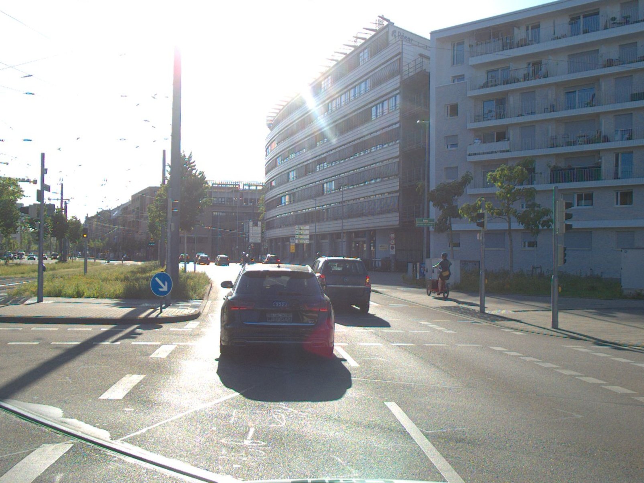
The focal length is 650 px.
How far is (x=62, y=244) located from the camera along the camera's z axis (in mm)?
76620

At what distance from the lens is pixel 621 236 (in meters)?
50.8

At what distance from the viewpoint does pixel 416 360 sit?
10412 millimetres

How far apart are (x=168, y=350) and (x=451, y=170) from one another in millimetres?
51174

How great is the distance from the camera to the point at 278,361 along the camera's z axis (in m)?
10.1

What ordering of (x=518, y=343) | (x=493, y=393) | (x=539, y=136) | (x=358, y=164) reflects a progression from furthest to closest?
(x=358, y=164), (x=539, y=136), (x=518, y=343), (x=493, y=393)

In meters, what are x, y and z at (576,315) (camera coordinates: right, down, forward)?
(7.94, 2.20, 20.43)

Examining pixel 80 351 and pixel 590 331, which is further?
pixel 590 331

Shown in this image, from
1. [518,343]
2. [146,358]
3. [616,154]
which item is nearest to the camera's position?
[146,358]

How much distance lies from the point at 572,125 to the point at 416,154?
15.1 meters

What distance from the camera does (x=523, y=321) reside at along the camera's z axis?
63.1ft

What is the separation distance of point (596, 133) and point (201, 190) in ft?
110

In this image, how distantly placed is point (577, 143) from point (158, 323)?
4430cm

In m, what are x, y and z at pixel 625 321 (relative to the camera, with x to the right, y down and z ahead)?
(8.57, 2.16, 18.56)

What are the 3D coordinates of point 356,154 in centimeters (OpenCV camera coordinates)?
(392, -955, 7474)

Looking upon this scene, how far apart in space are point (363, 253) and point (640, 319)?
56.9 m

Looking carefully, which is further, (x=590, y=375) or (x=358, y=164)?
(x=358, y=164)

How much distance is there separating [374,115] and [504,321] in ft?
181

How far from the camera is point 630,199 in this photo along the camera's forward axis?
2047 inches

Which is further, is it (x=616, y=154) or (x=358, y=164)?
(x=358, y=164)

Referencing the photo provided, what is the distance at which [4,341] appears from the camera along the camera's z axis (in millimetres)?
11666

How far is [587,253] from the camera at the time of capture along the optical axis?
52.2 metres

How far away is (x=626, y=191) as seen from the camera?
164 ft
